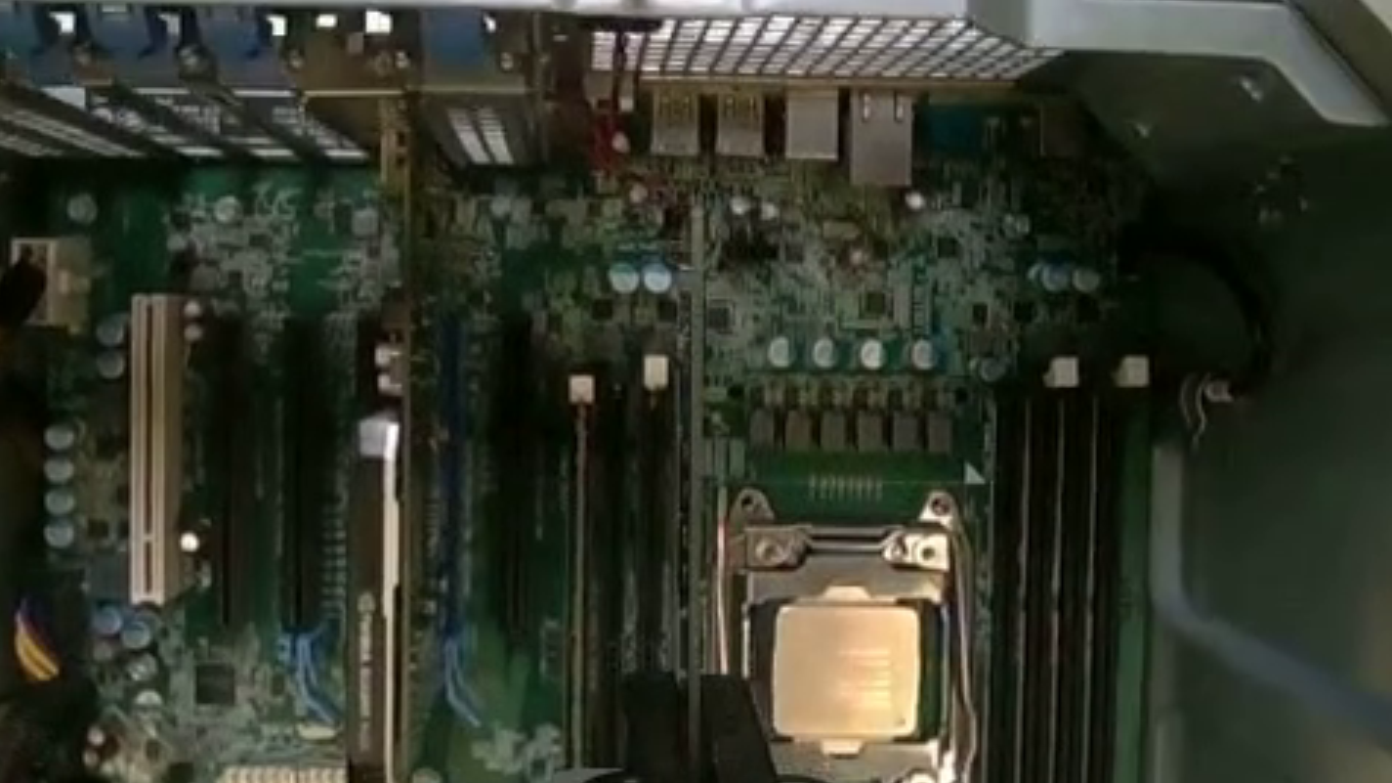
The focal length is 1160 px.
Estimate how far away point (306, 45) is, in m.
0.223
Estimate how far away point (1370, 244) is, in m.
0.246
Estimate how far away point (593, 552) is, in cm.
33.5
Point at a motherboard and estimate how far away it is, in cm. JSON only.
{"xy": [420, 456], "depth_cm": 27.7}
